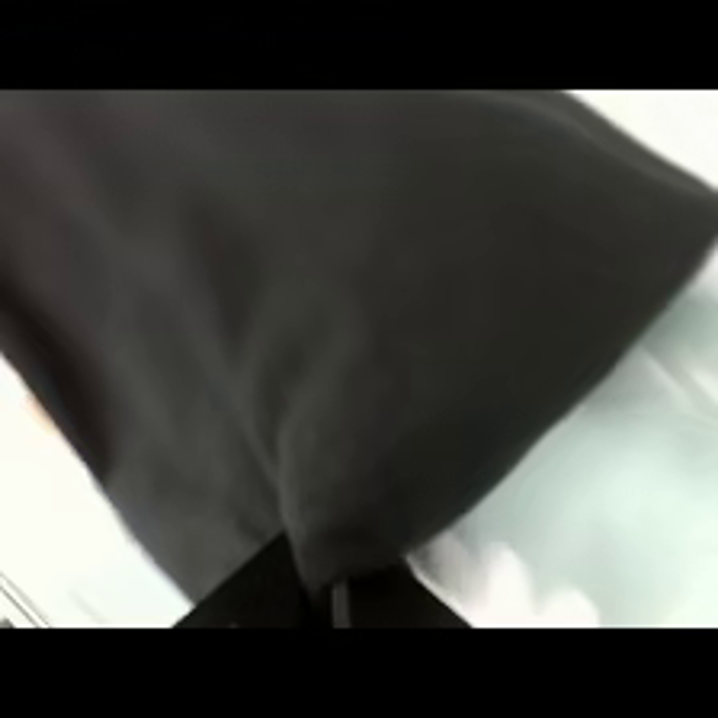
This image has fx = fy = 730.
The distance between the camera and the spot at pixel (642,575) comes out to 6 in.
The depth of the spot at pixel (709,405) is 5 in.
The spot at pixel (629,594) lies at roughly 7 in from the camera.
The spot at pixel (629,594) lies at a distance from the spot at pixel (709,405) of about 2 in.
